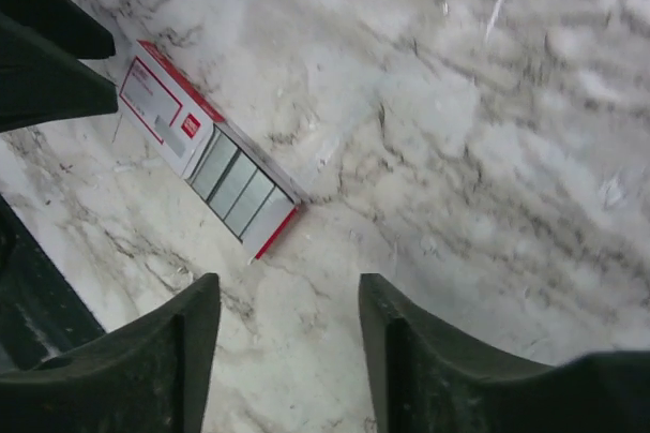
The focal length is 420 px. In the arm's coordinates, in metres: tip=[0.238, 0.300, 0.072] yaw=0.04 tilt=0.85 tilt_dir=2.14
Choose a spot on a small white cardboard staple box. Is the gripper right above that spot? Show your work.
Small white cardboard staple box: pixel (159, 100)
Where the gripper would land: (354, 247)
Offset right in the image ~ -0.108 m
Offset up in the image ~ 0.072 m
Image right, in the arm's axes = (cos(yaw), sin(yaw)) = (cos(0.04), sin(0.04)) = (0.999, 0.040)
Image up, in the arm's axes = (-sin(yaw), cos(yaw)) = (-0.040, 0.999)
Move = offset right * image right + offset up * image up = -0.108 * (0.999, 0.040) + 0.072 * (-0.040, 0.999) = (-0.111, 0.068) m
New position = tip + move = (0.238, 0.300) + (-0.111, 0.068) = (0.127, 0.368) m
Distance to move = sqrt((-0.111)**2 + 0.068**2) = 0.130 m
Lined up (within 0.02 m)? 0.130 >= 0.02, so no
